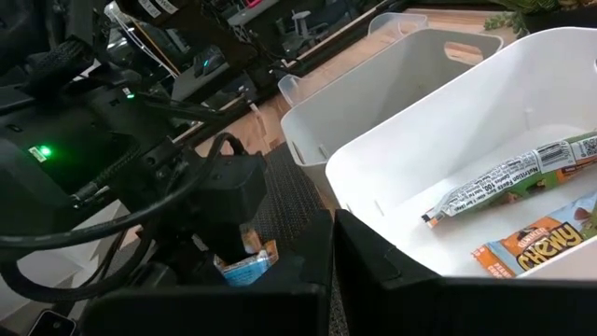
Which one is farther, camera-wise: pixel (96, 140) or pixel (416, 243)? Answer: pixel (416, 243)
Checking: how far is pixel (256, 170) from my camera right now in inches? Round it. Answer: about 8 inches
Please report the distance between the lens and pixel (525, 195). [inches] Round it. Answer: about 9 inches
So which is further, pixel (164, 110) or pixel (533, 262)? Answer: pixel (164, 110)
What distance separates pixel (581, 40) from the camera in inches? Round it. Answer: about 8 inches
